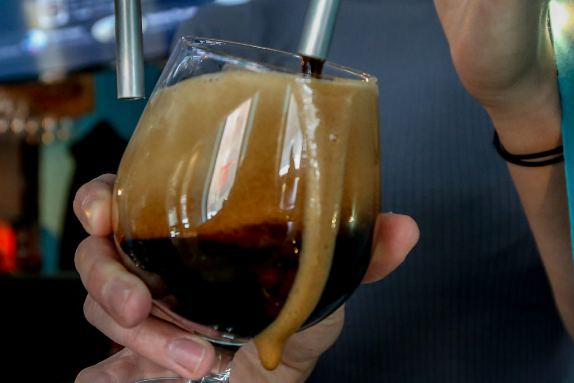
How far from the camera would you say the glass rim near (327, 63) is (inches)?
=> 10.8 in
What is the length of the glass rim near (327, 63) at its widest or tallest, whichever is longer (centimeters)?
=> 7.0 cm
